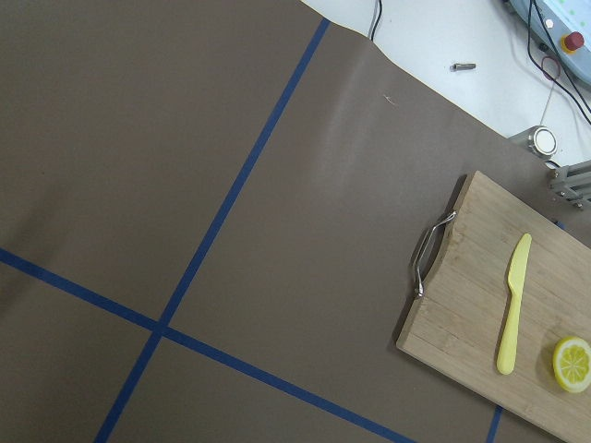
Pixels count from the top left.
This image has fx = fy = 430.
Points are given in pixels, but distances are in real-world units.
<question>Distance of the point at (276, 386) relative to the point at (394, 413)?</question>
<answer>14.0 cm</answer>
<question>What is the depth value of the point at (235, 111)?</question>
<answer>46.5 cm</answer>
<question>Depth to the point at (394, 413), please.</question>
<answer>47.2 cm</answer>
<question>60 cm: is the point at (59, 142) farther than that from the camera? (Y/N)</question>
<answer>N</answer>
